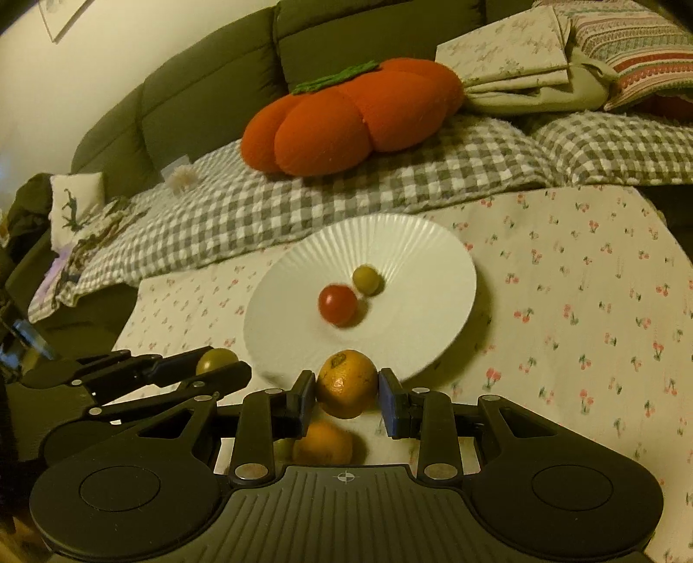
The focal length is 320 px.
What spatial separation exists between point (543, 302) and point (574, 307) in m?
0.030

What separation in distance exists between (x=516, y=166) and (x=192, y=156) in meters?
0.959

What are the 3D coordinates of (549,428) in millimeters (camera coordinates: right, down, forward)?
(51, 33, 65)

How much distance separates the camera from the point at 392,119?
0.342 m

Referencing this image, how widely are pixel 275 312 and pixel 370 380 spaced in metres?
0.199

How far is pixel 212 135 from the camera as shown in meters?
0.841

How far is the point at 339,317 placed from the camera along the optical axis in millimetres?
288

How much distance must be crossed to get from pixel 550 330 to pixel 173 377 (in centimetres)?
28.6

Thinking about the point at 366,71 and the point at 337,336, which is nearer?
the point at 337,336

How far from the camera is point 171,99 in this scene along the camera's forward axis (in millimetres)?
814

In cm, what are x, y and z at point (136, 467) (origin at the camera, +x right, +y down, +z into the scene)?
(-4.4, 3.5, 5.0)

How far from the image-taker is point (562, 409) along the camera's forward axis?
0.180 meters

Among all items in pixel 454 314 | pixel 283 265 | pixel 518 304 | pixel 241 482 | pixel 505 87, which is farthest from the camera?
pixel 505 87

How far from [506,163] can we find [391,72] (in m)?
0.198

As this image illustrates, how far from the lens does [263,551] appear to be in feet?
0.120

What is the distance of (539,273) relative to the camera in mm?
266

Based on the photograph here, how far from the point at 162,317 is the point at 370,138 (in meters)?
0.389

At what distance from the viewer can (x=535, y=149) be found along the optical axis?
35.8 cm

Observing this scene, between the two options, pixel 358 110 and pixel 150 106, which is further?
pixel 150 106

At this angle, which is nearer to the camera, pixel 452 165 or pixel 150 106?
pixel 452 165

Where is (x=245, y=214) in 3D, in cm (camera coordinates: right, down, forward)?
(-14.9, -12.4, 44.5)

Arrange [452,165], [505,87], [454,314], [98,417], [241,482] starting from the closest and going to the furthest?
[241,482], [98,417], [454,314], [452,165], [505,87]

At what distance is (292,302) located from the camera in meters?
0.320
